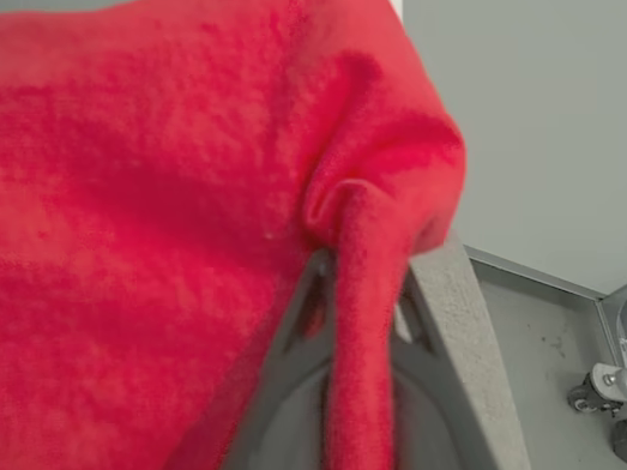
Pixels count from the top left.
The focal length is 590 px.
- Find the distance between the point at (538, 429) and the point at (622, 126). Answer in cm. A rough figure will do. Spell it out.
- Thirty-eight centimetres.
- depth of the point at (475, 122)
Answer in cm. A rough figure will do. Spell it out.
- Fifty-five centimetres.
- Need depth of the point at (538, 429) from the camera. Answer in cm. A rough figure will do. Spell it out.
- Seventy centimetres.
- how far away is the point at (622, 126) from the camera in this shot
Answer in cm. A rough figure will do. Spell it out.
- Fifty-five centimetres.
- Tell me the distance from the viewpoint to the point at (512, 249). Answer in cm. A rough figure will do. Spell it out.
- Seventy-two centimetres.
- I need to know which is nearer the camera, the point at (495, 257) or the point at (570, 22).
- The point at (570, 22).
- Can you tell how far the point at (566, 381) is from the camera? Answer in cm. A rough figure will do. Spell it out.
- Seventy-six centimetres.
